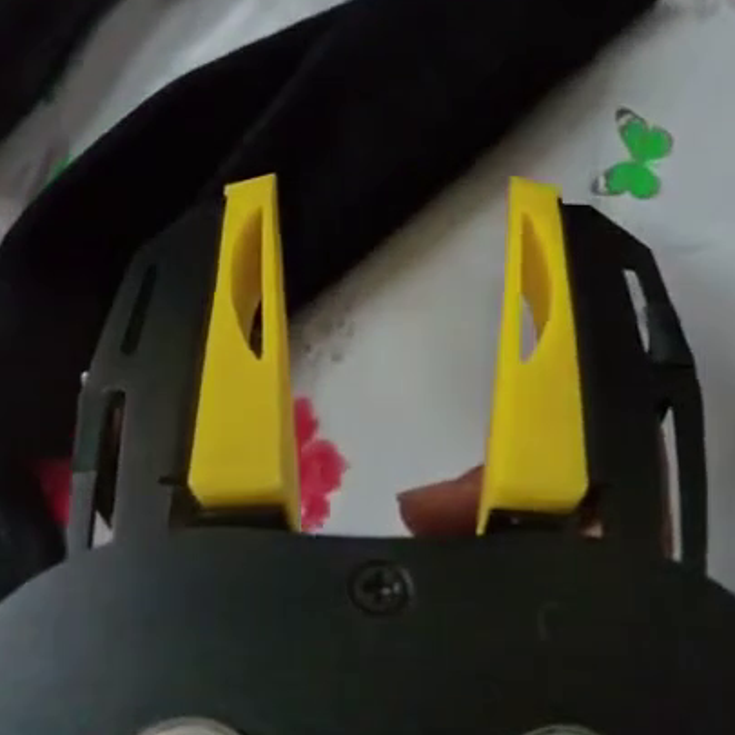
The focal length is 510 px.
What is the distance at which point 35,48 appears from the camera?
0.967ft

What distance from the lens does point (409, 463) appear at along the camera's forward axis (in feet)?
0.820

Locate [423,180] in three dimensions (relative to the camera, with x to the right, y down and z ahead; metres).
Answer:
(0.026, -0.083, 0.221)

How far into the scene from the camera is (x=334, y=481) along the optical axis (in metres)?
0.264

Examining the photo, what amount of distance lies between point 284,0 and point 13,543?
46.1 cm

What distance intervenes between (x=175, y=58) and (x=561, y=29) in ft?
0.820

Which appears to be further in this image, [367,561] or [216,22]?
[216,22]

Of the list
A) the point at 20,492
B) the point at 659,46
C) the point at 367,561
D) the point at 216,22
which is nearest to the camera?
the point at 367,561

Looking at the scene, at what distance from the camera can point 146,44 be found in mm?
290

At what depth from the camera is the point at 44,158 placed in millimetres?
329

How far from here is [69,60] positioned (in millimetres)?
317

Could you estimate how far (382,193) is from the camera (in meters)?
0.221

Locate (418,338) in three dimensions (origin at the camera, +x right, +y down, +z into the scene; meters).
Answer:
(0.024, -0.013, 0.243)

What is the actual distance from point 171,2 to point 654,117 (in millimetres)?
327

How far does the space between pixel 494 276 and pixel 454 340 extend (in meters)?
0.034

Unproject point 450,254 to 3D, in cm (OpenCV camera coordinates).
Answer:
(3.9, -5.1, 23.4)

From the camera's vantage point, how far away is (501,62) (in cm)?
19.1

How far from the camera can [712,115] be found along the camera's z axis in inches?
7.26

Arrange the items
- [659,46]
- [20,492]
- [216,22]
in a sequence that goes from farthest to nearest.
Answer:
[20,492] → [216,22] → [659,46]

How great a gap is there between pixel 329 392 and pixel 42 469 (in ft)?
0.802

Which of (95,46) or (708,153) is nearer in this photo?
(708,153)

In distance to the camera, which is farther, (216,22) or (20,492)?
(20,492)

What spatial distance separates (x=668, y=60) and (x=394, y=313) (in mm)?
182
